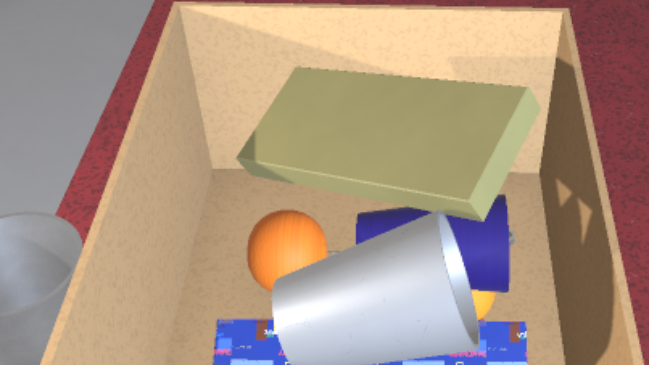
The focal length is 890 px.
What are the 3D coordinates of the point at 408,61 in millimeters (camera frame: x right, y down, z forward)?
(67, -96, 708)

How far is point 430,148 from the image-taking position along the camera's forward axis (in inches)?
20.45

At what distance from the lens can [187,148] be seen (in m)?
0.720

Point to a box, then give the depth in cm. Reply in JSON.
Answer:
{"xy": [393, 139], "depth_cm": 54.1}

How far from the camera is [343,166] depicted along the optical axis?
0.550m

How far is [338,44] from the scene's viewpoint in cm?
70.3

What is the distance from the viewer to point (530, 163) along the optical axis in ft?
2.529

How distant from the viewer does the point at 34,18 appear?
7.942ft

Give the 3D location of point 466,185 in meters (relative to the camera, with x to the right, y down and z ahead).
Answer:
(0.078, 0.002, 0.487)

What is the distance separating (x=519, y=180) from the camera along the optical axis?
772 mm

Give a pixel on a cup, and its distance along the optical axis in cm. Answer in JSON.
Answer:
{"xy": [379, 301], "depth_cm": 47.2}

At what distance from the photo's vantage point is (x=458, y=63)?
2.313 ft

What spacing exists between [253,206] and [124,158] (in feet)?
0.698
